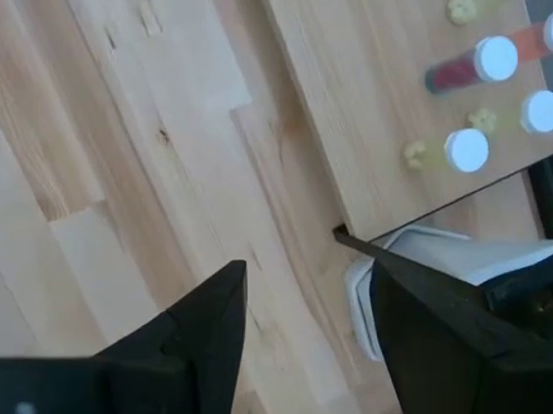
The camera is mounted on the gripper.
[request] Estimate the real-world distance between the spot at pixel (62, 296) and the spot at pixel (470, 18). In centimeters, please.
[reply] 36.7 centimeters
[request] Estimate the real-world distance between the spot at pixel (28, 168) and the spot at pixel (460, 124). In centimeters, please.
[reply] 32.4 centimeters
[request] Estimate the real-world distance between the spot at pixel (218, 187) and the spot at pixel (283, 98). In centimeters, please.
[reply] 8.9 centimeters
